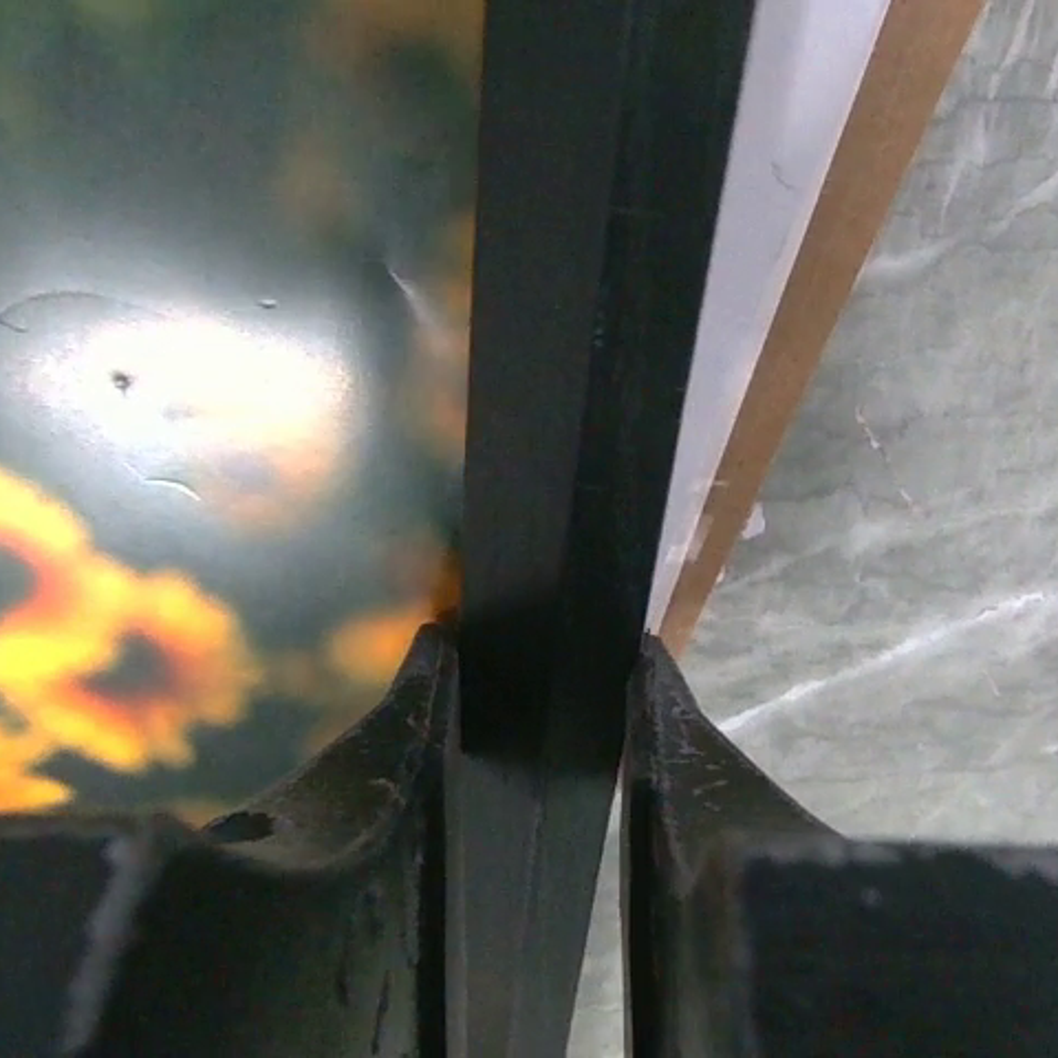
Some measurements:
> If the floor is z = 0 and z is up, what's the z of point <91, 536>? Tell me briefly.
It's 0.0 inches up.
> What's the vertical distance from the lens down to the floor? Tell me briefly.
It's 4.9 inches up.
